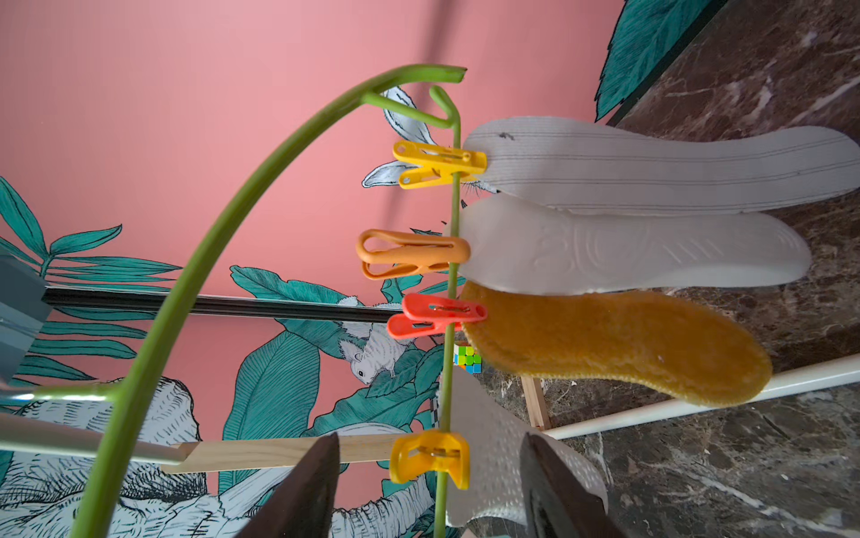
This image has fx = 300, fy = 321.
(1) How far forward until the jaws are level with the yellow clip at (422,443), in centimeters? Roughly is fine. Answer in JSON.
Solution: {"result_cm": 2}
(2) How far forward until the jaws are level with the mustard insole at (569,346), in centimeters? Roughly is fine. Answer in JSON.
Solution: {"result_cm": 6}
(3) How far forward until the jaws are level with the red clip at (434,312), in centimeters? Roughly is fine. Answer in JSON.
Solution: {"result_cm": 6}
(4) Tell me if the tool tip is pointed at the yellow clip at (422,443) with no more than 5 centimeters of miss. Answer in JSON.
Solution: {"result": true}
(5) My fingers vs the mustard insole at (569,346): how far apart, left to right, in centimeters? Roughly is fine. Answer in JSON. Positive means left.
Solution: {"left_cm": -7}
